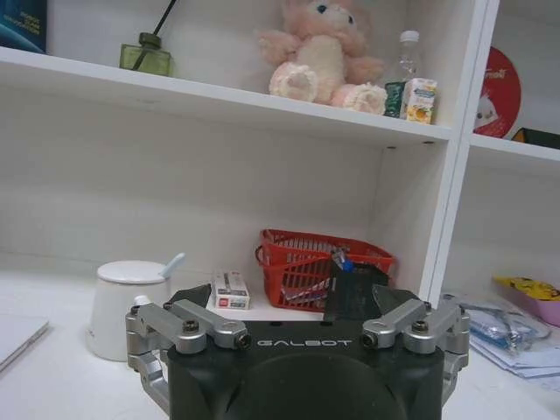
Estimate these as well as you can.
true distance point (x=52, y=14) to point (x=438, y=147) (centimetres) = 74.9
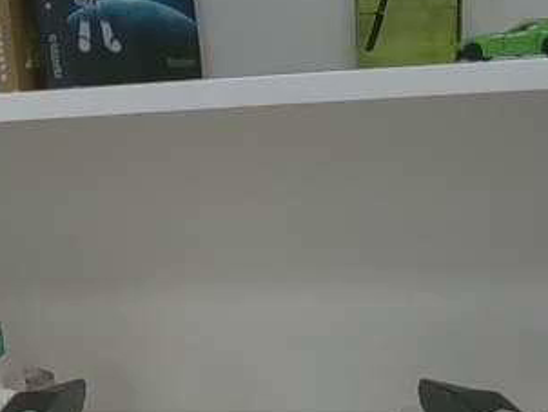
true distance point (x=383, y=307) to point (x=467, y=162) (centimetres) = 16.1
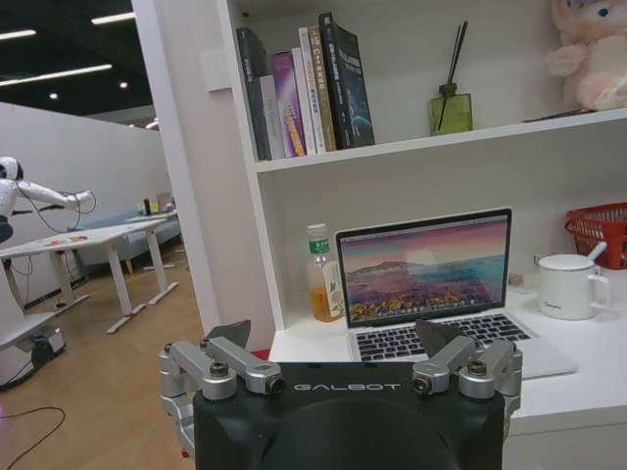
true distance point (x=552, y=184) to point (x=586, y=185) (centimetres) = 2.0
